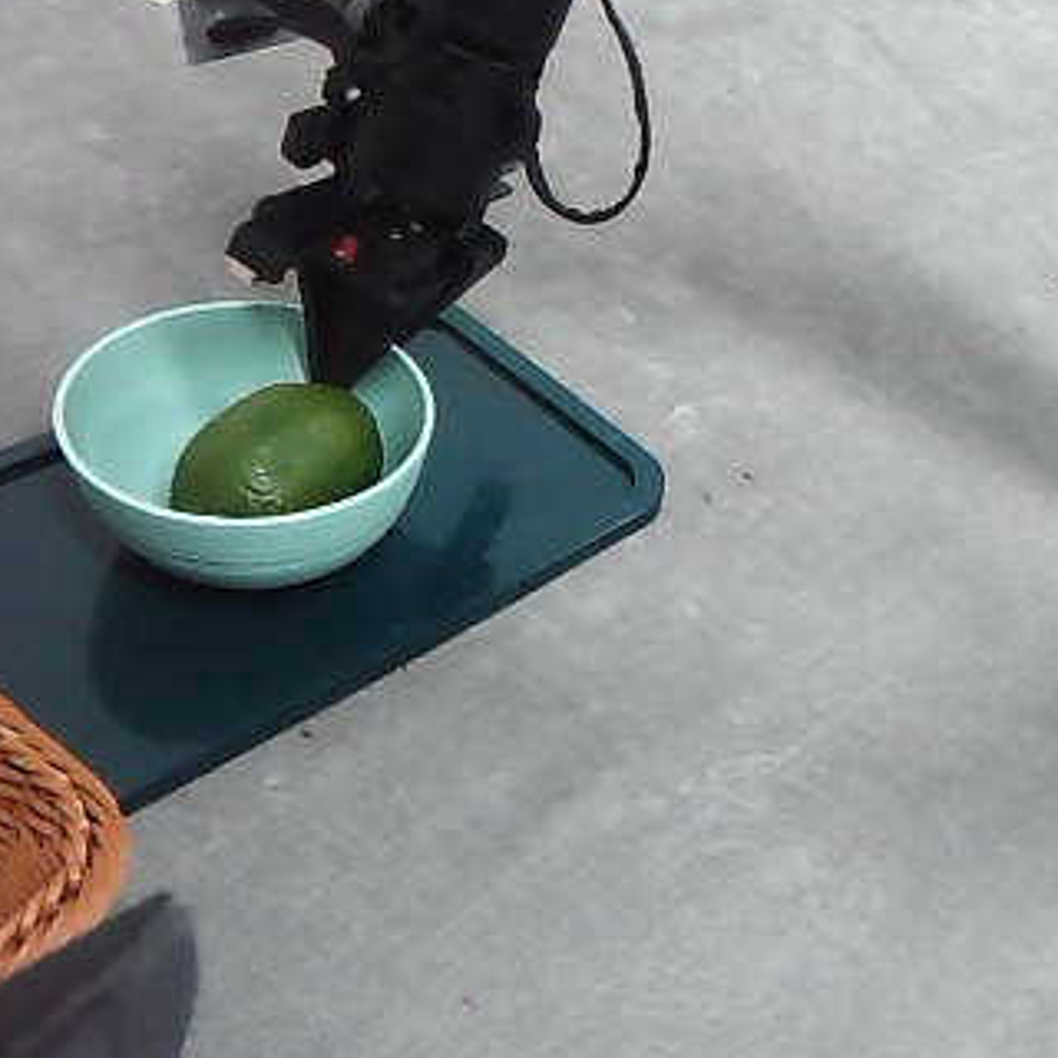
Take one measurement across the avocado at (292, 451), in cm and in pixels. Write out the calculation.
True span ≈ 6.5 cm
Endpoints: (186, 451), (381, 451)
Apparent span = 381 - 186 = 195 px
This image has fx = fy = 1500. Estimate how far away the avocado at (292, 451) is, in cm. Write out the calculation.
Depth = focal length · true span / apparent span = 1500 · 6.5 / 195 = 50.0 cm
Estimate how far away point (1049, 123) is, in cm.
93.2
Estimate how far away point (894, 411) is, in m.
0.684
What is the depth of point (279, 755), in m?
0.487
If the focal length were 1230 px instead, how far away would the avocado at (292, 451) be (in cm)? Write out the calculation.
Depth = focal length · true span / apparent span = 1230 · 6.5 / 195 = 41.0 cm
